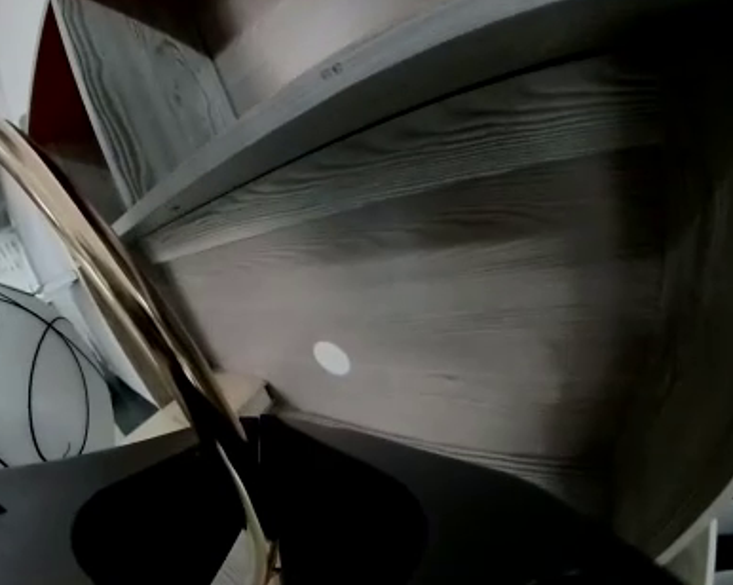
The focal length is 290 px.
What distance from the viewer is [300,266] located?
0.278 m

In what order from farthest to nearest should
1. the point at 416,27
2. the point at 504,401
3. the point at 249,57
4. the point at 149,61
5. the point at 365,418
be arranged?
the point at 365,418, the point at 504,401, the point at 249,57, the point at 149,61, the point at 416,27

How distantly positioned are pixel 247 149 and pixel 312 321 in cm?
23.5

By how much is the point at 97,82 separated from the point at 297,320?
29.2 cm

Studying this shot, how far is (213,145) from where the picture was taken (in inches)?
3.56

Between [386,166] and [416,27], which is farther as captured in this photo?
[386,166]

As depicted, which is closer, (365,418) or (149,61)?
(149,61)

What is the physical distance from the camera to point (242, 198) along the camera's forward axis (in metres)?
0.246

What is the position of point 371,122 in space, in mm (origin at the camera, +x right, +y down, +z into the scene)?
(8, -103, 163)

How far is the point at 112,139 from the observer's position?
122 mm

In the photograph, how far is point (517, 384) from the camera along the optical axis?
0.805 ft

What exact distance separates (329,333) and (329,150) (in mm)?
187

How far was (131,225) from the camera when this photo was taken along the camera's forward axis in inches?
5.79

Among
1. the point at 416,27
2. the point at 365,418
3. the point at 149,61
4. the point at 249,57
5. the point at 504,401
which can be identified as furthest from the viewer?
the point at 365,418

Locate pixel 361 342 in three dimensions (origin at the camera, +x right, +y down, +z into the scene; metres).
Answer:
(-0.004, 0.051, 0.296)

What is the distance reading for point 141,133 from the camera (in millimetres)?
139

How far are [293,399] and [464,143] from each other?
38.7 centimetres

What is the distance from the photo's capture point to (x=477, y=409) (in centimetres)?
27.5

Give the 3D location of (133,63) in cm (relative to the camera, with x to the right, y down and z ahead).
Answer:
(-15.8, -17.3, 12.6)

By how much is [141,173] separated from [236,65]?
0.134 meters

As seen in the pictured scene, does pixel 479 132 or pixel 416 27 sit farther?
pixel 479 132

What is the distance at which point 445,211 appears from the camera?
20.1 cm

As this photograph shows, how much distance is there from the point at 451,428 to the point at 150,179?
35.6 cm
